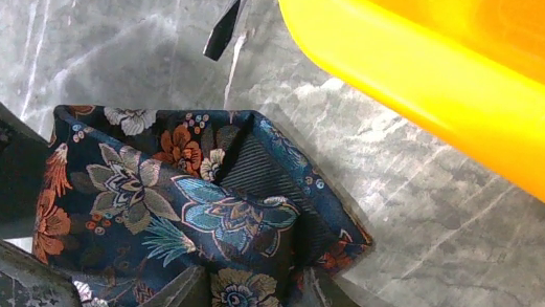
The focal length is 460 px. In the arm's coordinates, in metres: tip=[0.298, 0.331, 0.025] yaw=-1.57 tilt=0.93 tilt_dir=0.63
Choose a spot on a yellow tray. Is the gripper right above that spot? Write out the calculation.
Yellow tray: pixel (544, 66)
Where the gripper would land: (256, 276)
Gap right in the picture ≈ 0.076 m
Gap up in the picture ≈ 0.060 m
Picture right, in the arm's axes = (cos(yaw), sin(yaw)) = (cos(-1.57), sin(-1.57)) = (0.001, -1.000)
Picture up, in the arm's axes = (-sin(yaw), cos(yaw)) = (1.000, 0.001)
Move = gap right × picture right + gap up × picture up = 0.076 × (0.001, -1.000) + 0.060 × (1.000, 0.001) = (0.060, -0.076) m
New position = tip + move = (0.298, 0.331) + (0.060, -0.076) = (0.358, 0.255) m
Distance to move = √(0.060² + (-0.076)²) = 0.097 m
Lined up (within 0.02 m)? 0.097 ≥ 0.02, so no
